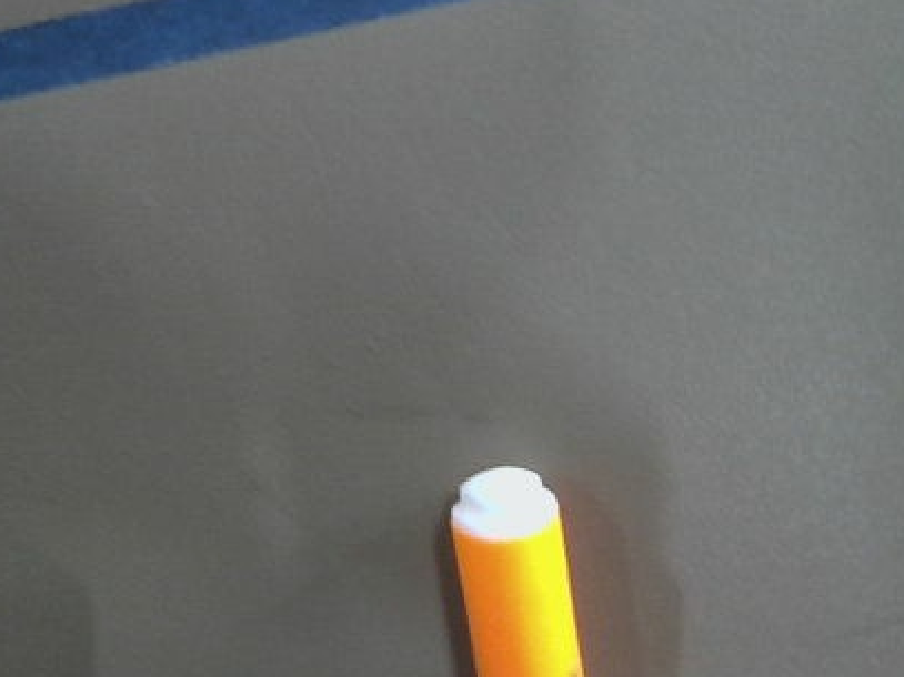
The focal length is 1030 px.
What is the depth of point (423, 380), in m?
0.16
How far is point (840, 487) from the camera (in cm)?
16.2
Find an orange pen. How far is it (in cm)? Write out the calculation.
Position in the image: (505, 522)
Endpoints: (464, 607), (569, 589)
Apparent size = √((569 - 464)² + (607 - 589)²) = 107 px
Physical size ≈ 1.6 cm
Depth = focal length · physical size / apparent size = 1030 · 1.6 / 107 = 15.4 cm
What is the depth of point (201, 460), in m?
0.16
